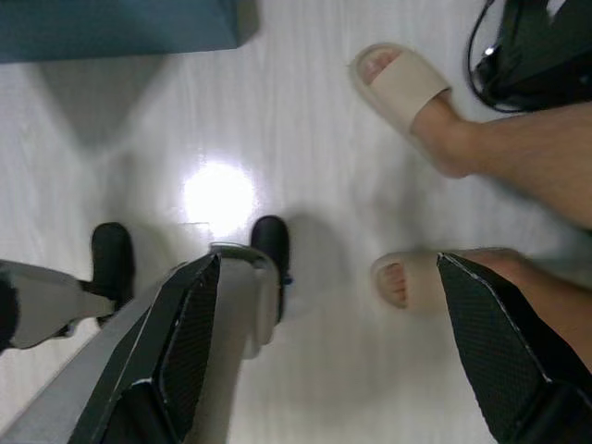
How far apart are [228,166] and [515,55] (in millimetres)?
490

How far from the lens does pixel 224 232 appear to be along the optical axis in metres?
0.69

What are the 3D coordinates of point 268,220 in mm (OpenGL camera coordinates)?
(-45, -3, -671)

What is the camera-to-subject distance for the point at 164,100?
0.67 metres

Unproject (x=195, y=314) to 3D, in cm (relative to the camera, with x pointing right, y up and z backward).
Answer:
(-2.3, -2.2, -8.7)

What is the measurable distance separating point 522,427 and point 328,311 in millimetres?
642

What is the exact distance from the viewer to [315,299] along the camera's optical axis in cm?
70.0

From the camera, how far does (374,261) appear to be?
2.277 ft

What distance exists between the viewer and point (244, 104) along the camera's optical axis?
676mm

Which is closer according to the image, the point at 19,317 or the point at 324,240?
the point at 19,317

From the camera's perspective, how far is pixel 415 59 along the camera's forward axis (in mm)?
620

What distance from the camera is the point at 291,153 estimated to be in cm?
67.5

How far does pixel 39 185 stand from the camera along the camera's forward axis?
67.7cm

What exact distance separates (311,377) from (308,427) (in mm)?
100

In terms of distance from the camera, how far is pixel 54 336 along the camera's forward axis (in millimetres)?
488

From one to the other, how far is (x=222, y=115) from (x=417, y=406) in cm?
66.0

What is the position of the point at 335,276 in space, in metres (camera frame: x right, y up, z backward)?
(0.076, -0.105, -0.695)

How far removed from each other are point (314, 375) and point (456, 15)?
0.70m

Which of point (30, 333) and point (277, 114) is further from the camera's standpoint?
point (277, 114)

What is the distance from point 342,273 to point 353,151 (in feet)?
0.74
